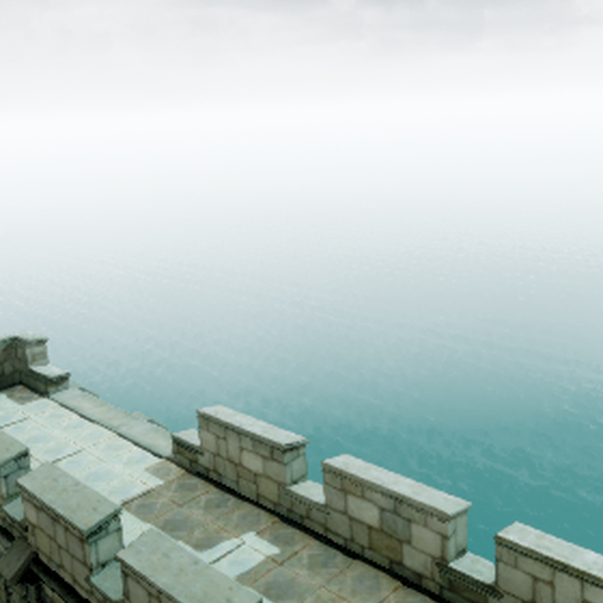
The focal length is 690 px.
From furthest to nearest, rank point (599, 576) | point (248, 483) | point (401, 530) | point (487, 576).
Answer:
point (248, 483)
point (401, 530)
point (487, 576)
point (599, 576)

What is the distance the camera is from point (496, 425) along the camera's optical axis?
80440 millimetres

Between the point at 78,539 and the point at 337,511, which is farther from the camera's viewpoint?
the point at 337,511

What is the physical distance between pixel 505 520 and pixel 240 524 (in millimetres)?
54889

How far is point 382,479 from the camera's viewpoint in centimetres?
1087

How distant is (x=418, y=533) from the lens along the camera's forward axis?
10.3 meters

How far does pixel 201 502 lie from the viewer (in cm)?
1302

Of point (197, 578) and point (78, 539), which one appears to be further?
point (78, 539)

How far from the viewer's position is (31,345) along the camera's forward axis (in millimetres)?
18616

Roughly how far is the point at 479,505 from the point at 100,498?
55941mm

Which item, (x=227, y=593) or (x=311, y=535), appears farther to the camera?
(x=311, y=535)

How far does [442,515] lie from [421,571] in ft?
3.69

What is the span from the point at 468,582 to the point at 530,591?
952 mm

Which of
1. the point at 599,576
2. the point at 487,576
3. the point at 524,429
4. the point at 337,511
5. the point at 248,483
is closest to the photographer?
the point at 599,576

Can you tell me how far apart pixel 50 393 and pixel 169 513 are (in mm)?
7034

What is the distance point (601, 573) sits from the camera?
853 centimetres

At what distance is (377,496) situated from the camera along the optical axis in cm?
1067

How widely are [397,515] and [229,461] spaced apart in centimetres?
387

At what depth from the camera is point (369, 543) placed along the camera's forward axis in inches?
434

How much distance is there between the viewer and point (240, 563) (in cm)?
1128

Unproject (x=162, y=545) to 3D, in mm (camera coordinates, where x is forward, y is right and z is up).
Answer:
(9443, -1869, -3282)

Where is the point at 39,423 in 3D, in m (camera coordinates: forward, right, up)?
(16.63, -6.27, -2.92)

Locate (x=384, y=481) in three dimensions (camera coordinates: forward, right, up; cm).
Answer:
(1079, 127, -277)
